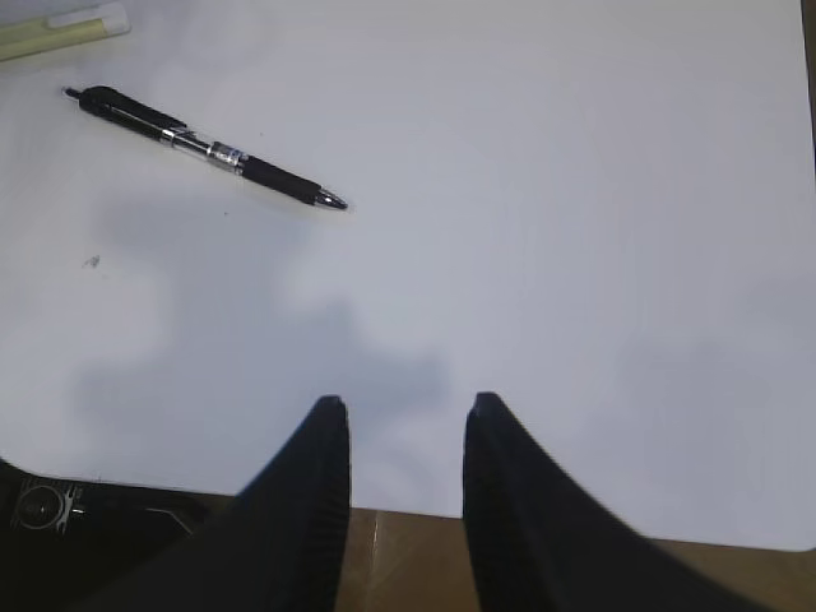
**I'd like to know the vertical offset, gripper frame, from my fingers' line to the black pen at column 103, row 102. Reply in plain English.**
0.026m up in the tool frame.

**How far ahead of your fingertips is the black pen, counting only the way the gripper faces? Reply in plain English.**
Roughly 0.219m ahead of the tips.

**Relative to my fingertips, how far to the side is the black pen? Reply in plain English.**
I'd say 0.141m to the left.

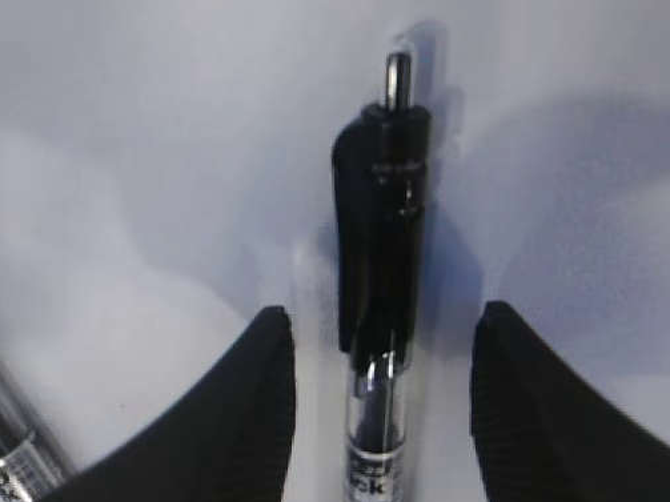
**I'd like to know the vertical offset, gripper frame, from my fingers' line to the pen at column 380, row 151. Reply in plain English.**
0.035m up in the tool frame.

